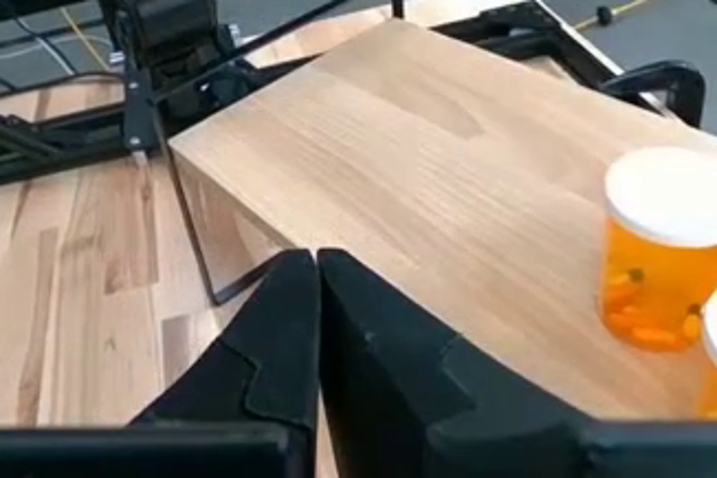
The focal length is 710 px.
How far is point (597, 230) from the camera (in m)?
0.319
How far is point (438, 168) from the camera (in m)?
0.373
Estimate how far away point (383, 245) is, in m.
0.338
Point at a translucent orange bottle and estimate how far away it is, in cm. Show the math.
Location: (674, 190)
Endpoints: (672, 350), (680, 149)
Apparent size = sqrt((680 - 672)^2 + (350 - 149)^2) = 201 px
True size: about 7.5 cm
Depth = focal length * true size / apparent size = 710 * 7.5 / 201 = 26.5 cm
